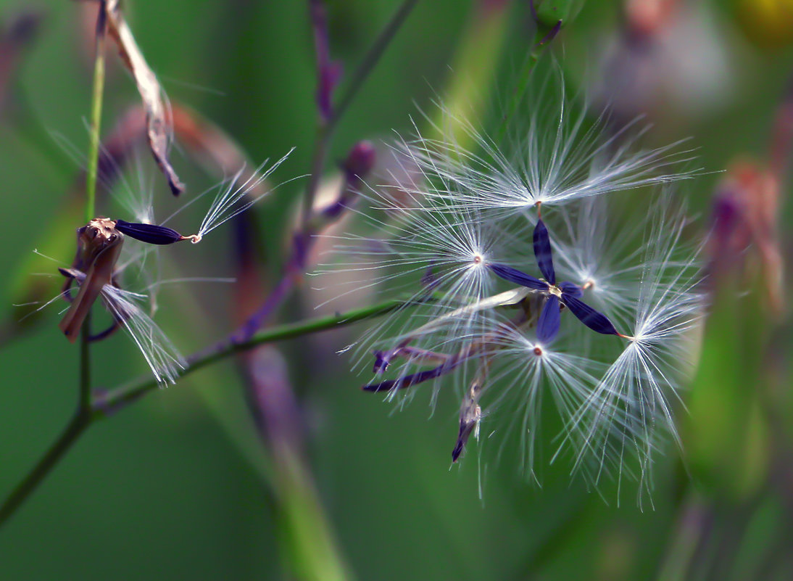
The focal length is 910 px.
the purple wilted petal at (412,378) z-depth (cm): 4.7
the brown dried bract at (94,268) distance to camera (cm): 4.3
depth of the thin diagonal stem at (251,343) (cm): 4.9
